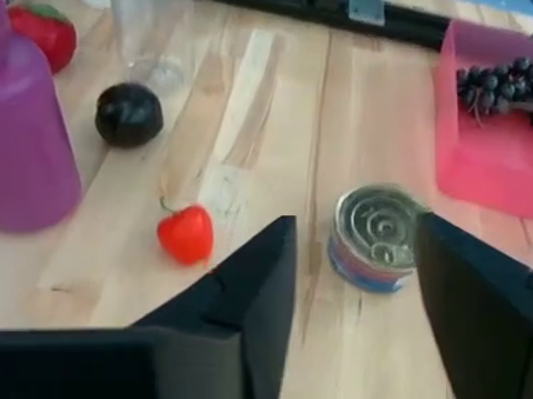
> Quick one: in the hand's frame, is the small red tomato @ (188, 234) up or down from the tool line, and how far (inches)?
Down: 4.3 in.
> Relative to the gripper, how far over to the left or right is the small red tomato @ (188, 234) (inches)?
Left: 4.3 in.
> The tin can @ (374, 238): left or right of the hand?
Right.
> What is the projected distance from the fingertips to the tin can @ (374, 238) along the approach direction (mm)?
209 mm.
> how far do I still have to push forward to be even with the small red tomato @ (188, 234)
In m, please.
0.196 m.
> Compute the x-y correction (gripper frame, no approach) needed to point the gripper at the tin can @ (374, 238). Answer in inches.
Right: 1.2 in / down: 4.7 in.
